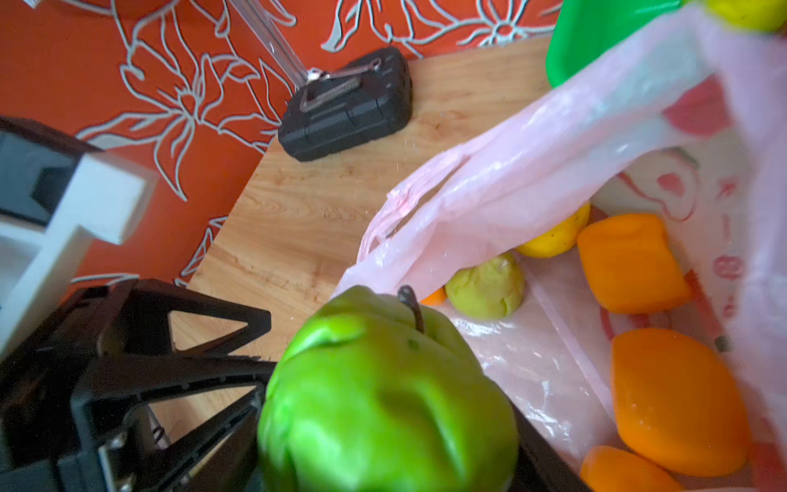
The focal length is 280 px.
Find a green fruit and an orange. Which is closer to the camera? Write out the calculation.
Green fruit: pixel (386, 412), depth ≈ 5.8 cm
Orange: pixel (681, 421), depth ≈ 15.4 cm
Depths: 5.8 < 15.4
Answer: green fruit
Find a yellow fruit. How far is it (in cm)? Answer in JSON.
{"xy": [616, 470], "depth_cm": 16.4}
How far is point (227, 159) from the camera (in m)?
0.64
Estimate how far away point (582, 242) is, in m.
0.22
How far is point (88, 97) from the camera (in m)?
0.45
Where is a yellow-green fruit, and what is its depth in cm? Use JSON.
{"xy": [485, 289], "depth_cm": 23.2}
